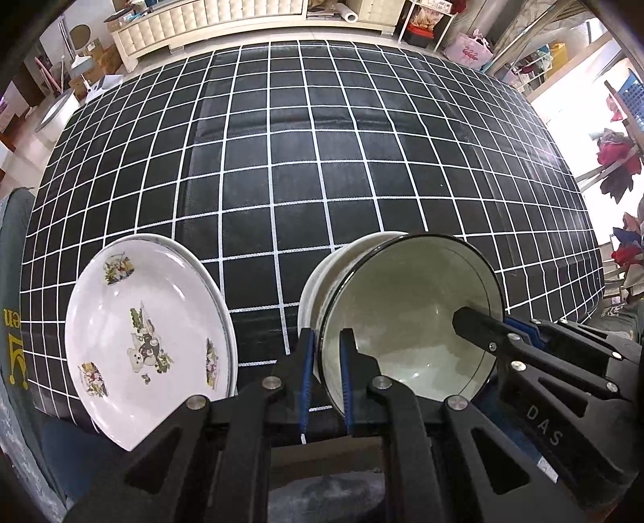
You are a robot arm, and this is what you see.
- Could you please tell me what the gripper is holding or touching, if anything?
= Apparently the rim of a bowl
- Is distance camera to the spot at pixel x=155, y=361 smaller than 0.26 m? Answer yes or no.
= Yes.
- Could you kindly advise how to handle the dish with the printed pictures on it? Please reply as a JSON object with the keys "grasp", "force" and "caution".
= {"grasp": "pinch the rim from the side", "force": "gentle but firm", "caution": "keep it level and set it down softly, as it may chip or break"}
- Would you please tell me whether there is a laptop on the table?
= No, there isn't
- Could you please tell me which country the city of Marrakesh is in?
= Morocco
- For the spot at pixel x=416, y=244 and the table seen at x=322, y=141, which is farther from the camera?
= table seen at x=322, y=141
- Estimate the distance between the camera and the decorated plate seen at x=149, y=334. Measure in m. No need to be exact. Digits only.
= 0.16
